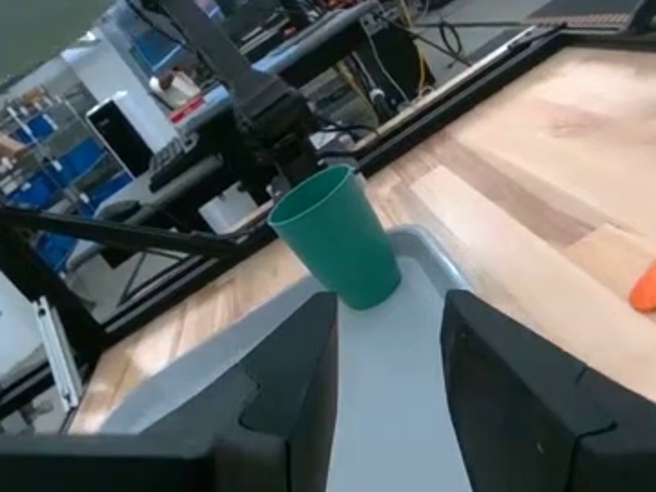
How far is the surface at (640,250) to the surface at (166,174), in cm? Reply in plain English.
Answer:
distance from the surface at (640,250) to the surface at (166,174) is roughly 118.5 cm
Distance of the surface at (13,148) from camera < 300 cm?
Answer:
no
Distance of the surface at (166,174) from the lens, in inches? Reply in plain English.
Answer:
The range from the camera to the surface at (166,174) is 54.6 in.
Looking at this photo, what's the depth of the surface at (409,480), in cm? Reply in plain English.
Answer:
The depth of the surface at (409,480) is 32.7 cm.
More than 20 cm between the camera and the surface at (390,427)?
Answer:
yes
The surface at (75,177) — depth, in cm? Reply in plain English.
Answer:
Seen from the camera, the surface at (75,177) lies at a depth of 498.0 cm.
